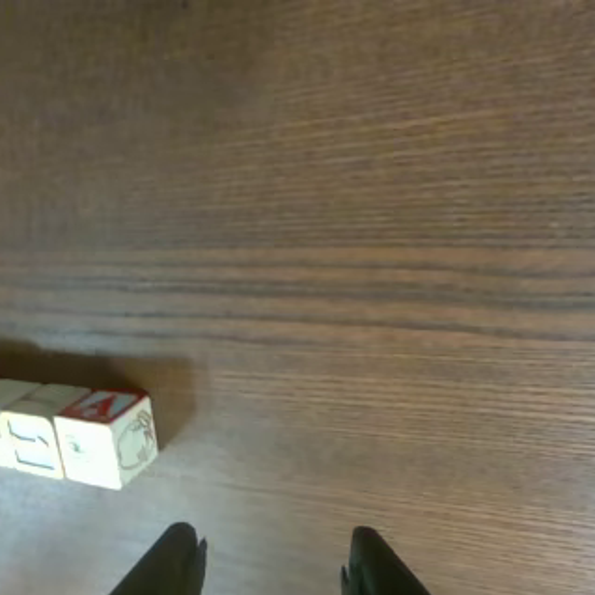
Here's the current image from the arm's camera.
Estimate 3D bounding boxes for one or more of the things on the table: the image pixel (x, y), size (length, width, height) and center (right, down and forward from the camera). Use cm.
white toy block: [107, 437], [3.2, 2.9, 3.0], [-7.8, 5.7, 25.4] cm

